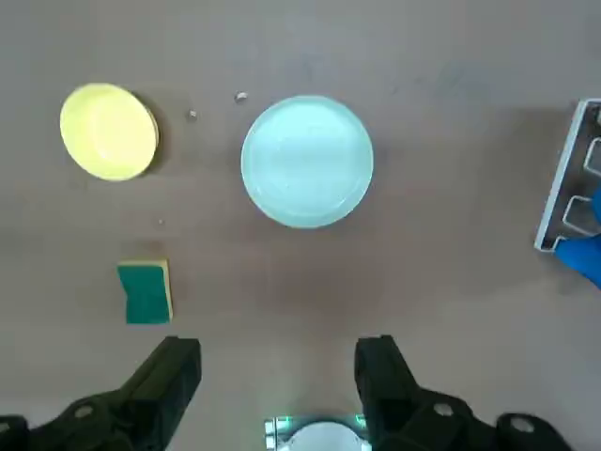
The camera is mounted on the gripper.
How wide does the hand have to open to take the sponge? Answer in inches.
approx. 2.8 in
What distance separates the small white rack from the camera? Answer in inches.
approx. 21.1 in
Tell me how far it is between the pale mint IKEA plate seen at (x=307, y=161) and the small white rack seen at (x=563, y=188). Answer in inches.
approx. 15.1 in
How far from the sponge seen at (x=145, y=291) is the small yellow dish seen at (x=108, y=132)? Answer in inches.
approx. 9.5 in
